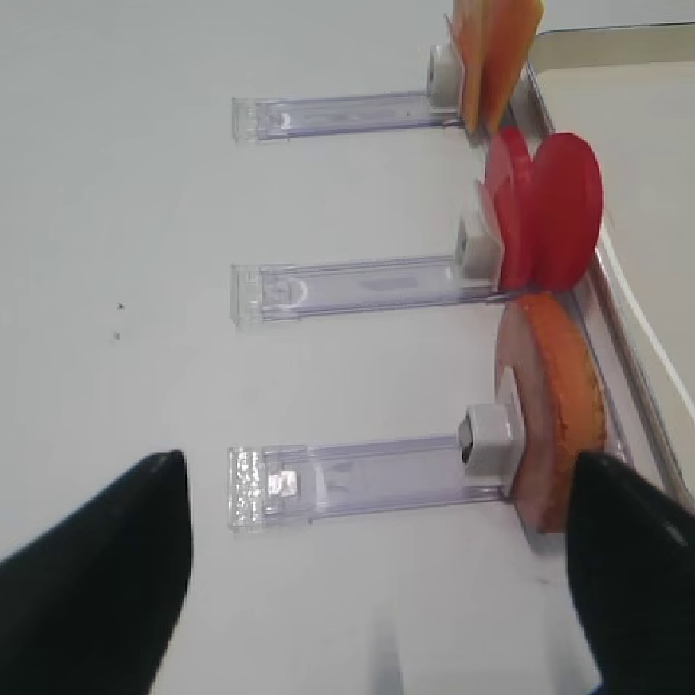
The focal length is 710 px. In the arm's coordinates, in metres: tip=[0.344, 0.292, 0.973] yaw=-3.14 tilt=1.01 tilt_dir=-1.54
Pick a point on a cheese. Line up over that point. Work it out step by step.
Cheese: pixel (495, 51)
Spot straight below the gripper: (398, 688)
Gap right in the picture ≈ 0.069 m
Gap up in the picture ≈ 0.328 m
Picture right, in the arm's axes = (cos(yaw), sin(yaw)) = (cos(-3.14), sin(-3.14)) = (-1.000, -0.002)
Picture up, in the arm's axes = (-sin(yaw), cos(yaw)) = (0.002, -1.000)
Move = gap right * picture right + gap up * picture up = 0.069 * (-1.000, -0.002) + 0.328 * (0.002, -1.000) = (-0.068, -0.328) m
Goal = tip + move = (0.344, 0.292) + (-0.068, -0.328) = (0.276, -0.036) m
Distance to move = sqrt((-0.068)^2 + (-0.328)^2) = 0.335 m
Lined up before the move (within 0.02 m)? 0.335 >= 0.02, so no
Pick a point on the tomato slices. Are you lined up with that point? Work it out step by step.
Tomato slices: pixel (546, 212)
Spot straight below the gripper: (398, 688)
Gap right in the picture ≈ 0.080 m
Gap up in the picture ≈ 0.199 m
Picture right, in the arm's axes = (cos(yaw), sin(yaw)) = (cos(-3.14), sin(-3.14)) = (-1.000, -0.002)
Picture up, in the arm's axes = (-sin(yaw), cos(yaw)) = (0.002, -1.000)
Move = gap right * picture right + gap up * picture up = 0.080 * (-1.000, -0.002) + 0.199 * (0.002, -1.000) = (-0.080, -0.199) m
Goal = tip + move = (0.344, 0.292) + (-0.080, -0.199) = (0.264, 0.093) m
Distance to move = sqrt((-0.080)^2 + (-0.199)^2) = 0.214 m
Lined up (within 0.02 m)? 0.214 >= 0.02, so no
